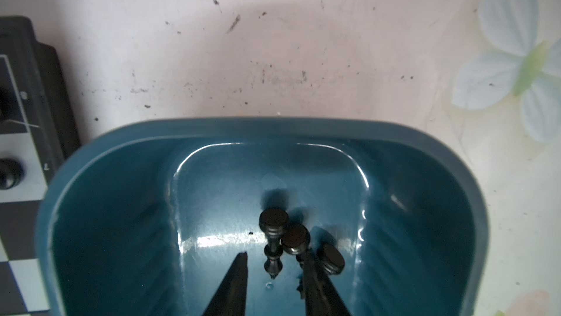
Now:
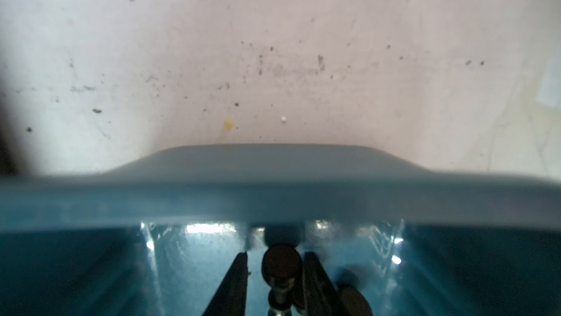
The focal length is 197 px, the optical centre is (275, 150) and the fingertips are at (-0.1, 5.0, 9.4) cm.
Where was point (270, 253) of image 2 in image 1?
[266, 211]
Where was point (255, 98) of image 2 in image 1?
[259, 99]
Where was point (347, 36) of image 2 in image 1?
[321, 58]
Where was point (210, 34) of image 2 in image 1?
[230, 56]
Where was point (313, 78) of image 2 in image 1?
[299, 85]
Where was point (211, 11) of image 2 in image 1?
[231, 41]
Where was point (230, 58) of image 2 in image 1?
[242, 72]
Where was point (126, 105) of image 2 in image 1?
[168, 102]
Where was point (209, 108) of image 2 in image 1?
[227, 105]
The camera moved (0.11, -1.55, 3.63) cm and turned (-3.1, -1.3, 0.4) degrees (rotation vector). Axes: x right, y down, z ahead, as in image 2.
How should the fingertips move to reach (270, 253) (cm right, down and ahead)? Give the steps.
Same point in image 1: (266, 211)
Lens distortion: small
Without the rotation = (266, 211) rotated by (3.1, 1.3, -0.4) degrees = (271, 200)
Disparity in y = 200 - 253 = -53 px
Pixels from centre = 200 - 150 = 50 px
Depth = (focal length × move down - pixels from centre × move ahead) / disparity = (197 × (-1.55) - 50 × 3.63) / (-53) = (-305.35 - 181.5) / (-53) = -486.85 / (-53) = 9.2 cm
Right of the camera ≈ -0.2 cm
Down from the camera ≈ 4.5 cm
Offset = (right, down, depth) - fingertips = (-0.2, 4.5, 9.2) - (-0.1, 5.0, 9.4) = (-0.1, -0.5, -0.2) cm
Between the fingers? yes
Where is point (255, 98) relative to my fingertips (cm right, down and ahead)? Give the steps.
Same point in image 1: (259, 99)
Lens distortion: small
Without the rotation = (259, 99) rotated by (3.1, 1.3, -0.4) degrees = (263, 88)
Disparity in y = 88 - 98 = -10 px
Pixels from centre = 88 - 150 = -62 px
Depth = (focal length × move down - pixels from centre × move ahead) / disparity = (197 × (-1.55) - (-62) × 3.63) / (-10) = (-305.35 - (-225.06)) / (-10) = -80.29 / (-10) = 8.0 cm
Right of the camera = (x - centre x) × depth / focal length = (255 - 275) × 8.0 / 197 = -0.8 cm
Down from the camera = (y - centre y) × depth / focal length = (98 - 150) × 8.0 / 197 = -2.1 cm
Offset = (right, down, depth) - fingertips = (-0.8, -2.1, 8.0) - (-0.1, 5.0, 9.4) = (-0.7, -7.1, -1.4) cm
Between the fingers? no
